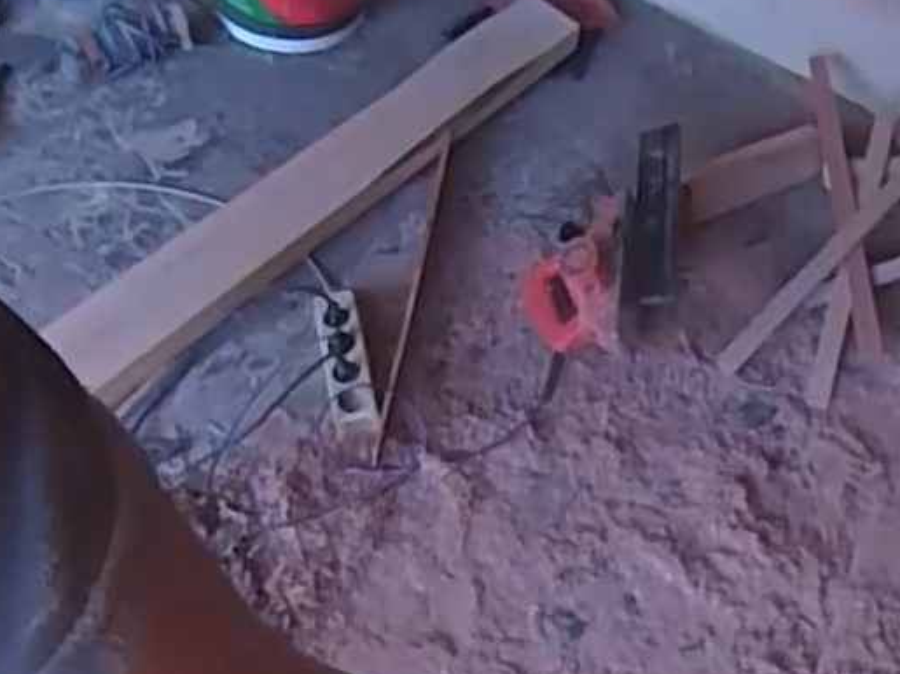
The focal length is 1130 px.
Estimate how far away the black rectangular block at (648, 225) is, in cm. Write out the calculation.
Opposite edges: (658, 127), (645, 306)
True span ≈ 25.3 cm
Span in pixels = √((658 − 645)² + (306 − 127)²) = 179 px
Depth = focal length × true span ÷ span in pixels = 1130 × 25.3 ÷ 179 = 159.7 cm
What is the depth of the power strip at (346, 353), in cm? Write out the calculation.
Opposite edges: (332, 292), (358, 433)
True span ≈ 18.6 cm
Span in pixels = √((358 − 332)² + (433 − 292)²) = 143 px
Depth = focal length × true span ÷ span in pixels = 1130 × 18.6 ÷ 143 = 147.0 cm
